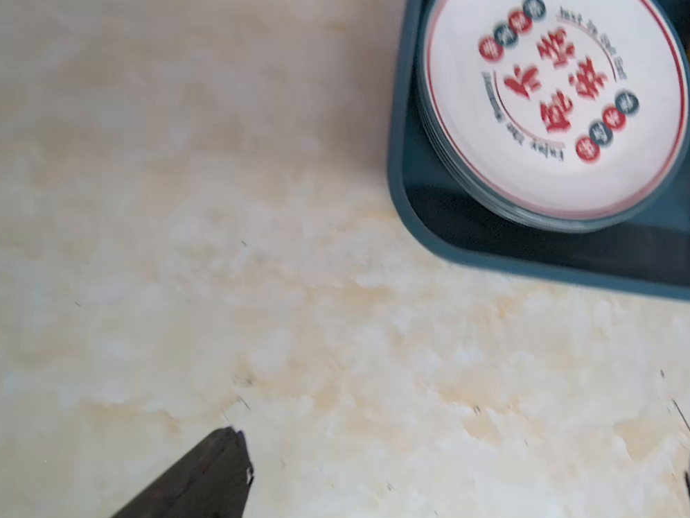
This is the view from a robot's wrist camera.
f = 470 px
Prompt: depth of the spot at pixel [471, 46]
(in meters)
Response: Approx. 0.296 m.

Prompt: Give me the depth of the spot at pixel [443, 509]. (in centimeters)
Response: Approx. 29.6 cm.

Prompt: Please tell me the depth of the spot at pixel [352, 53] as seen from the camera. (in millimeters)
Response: Approx. 326 mm.

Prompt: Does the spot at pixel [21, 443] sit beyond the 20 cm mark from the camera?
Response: Yes.

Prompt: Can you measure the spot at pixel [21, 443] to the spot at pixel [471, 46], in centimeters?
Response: Approx. 33.0 cm.

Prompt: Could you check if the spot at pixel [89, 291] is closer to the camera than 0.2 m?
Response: No.

